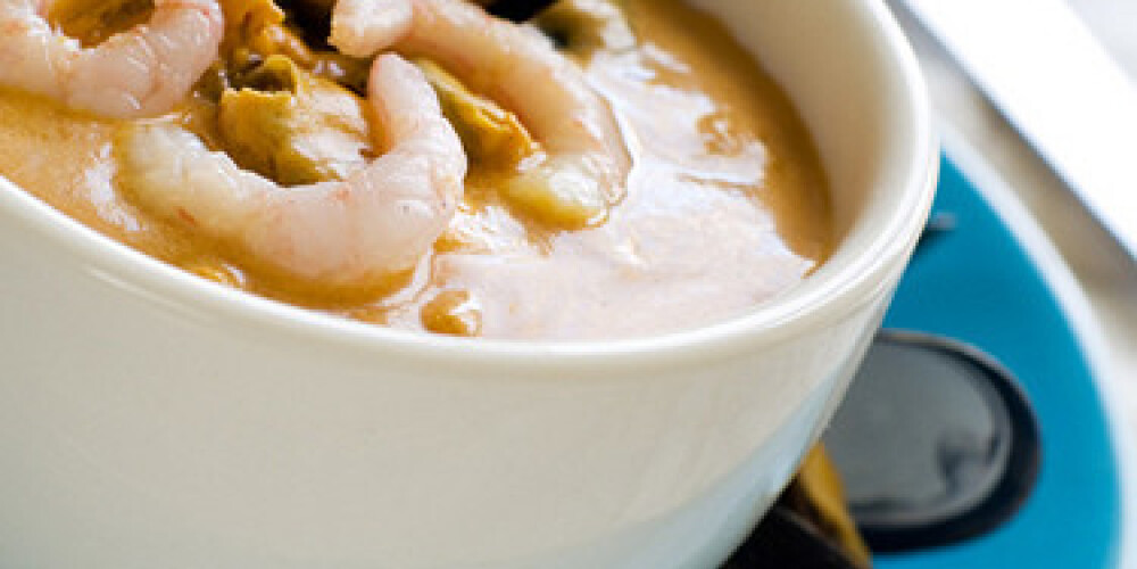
Relative to the camera, the shrimp @ [315, 212] sits at a depth of 27.9 centimetres.
